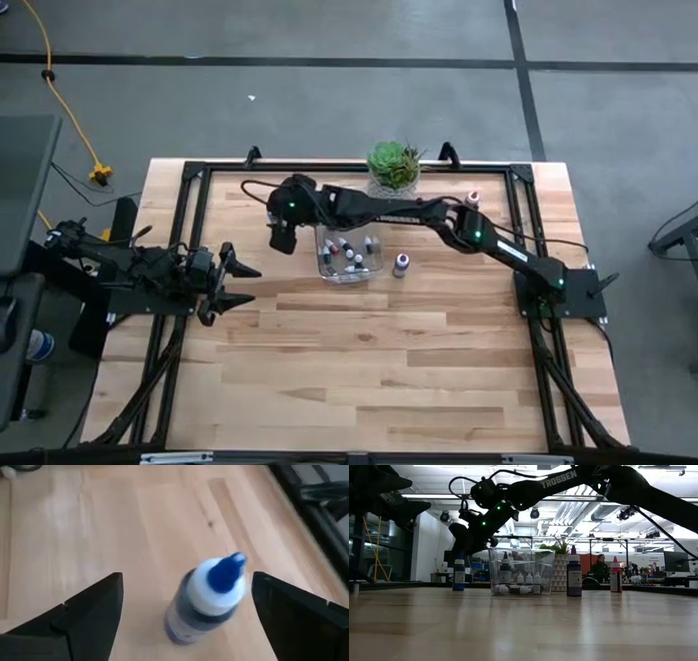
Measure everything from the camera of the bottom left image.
Input: Give the two-axis move, ignoring depth, that centers the gripper on the blue-capped food coloring bottle seen at 206,598.
Output: Right 0.9 centimetres, down 1.4 centimetres.
Input: Along the approach direction, how far is the blue-capped food coloring bottle seen at 206,598 past the fingertips?
Output: 0.7 centimetres.
